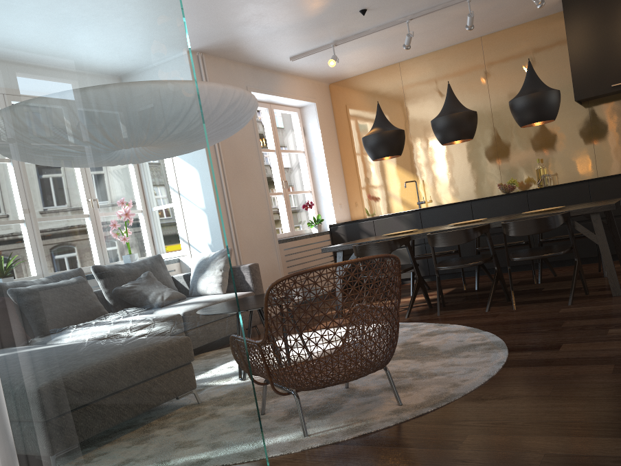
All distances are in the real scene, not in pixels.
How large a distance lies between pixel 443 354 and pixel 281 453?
148 cm

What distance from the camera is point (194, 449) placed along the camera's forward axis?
186 cm

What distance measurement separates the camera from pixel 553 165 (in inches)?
282

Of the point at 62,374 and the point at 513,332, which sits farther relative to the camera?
the point at 513,332

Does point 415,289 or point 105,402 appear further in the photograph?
point 415,289

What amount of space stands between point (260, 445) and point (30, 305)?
1.05 metres

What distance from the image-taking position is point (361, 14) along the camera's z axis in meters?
5.96

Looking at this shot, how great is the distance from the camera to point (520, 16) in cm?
694

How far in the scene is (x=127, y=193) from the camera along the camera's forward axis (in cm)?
189

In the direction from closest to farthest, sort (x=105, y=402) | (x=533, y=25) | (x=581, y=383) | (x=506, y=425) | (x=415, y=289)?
(x=105, y=402)
(x=506, y=425)
(x=581, y=383)
(x=415, y=289)
(x=533, y=25)

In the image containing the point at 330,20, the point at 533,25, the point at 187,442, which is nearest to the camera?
the point at 187,442

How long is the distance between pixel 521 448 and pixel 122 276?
1461 mm

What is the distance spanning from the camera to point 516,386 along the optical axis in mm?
2712

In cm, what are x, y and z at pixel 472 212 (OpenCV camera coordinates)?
(186, -23, 700)

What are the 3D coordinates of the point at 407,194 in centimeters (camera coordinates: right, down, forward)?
(129, -51, 814)

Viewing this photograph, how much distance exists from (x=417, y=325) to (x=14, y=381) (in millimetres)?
3006

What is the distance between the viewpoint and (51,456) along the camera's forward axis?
225cm

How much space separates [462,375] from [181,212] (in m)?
1.85

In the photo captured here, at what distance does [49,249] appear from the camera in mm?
2115

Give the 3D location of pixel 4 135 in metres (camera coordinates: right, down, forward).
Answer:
(-1.06, -0.34, 2.17)

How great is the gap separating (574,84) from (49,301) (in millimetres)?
6049

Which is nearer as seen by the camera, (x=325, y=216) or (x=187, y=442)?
(x=187, y=442)

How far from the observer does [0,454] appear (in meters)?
2.16
